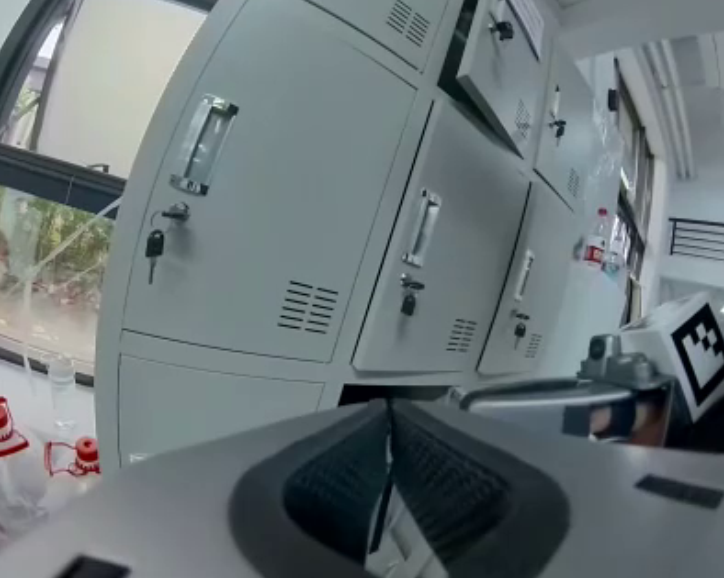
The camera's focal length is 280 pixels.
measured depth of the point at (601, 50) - 90.2 centimetres
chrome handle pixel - (203, 147)
